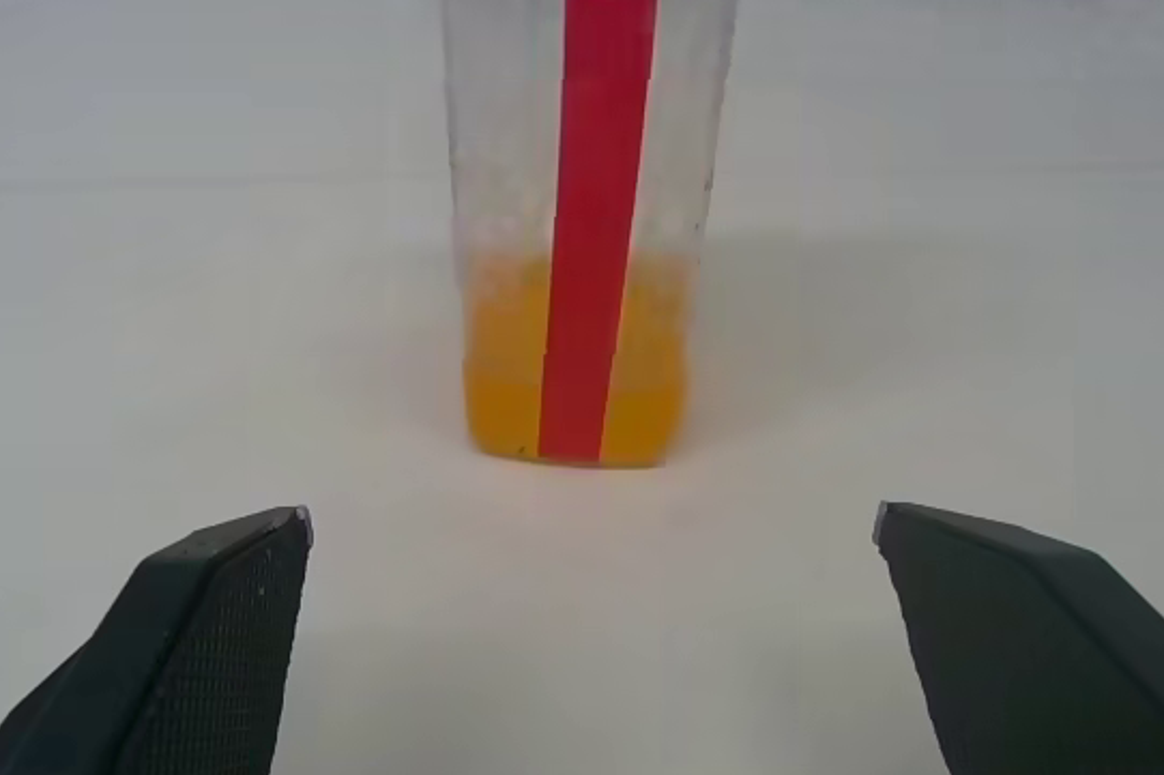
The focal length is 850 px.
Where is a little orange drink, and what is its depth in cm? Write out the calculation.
Position in the image: (576, 383)
Opposite edges: (454, 203), (707, 203)
Apparent size = 707 - 454 = 253 px
True size ≈ 4.4 cm
Depth = focal length * true size / apparent size = 850 * 4.4 / 253 = 14.8 cm
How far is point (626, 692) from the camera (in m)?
0.129
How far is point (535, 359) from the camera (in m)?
0.157
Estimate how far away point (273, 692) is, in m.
0.088
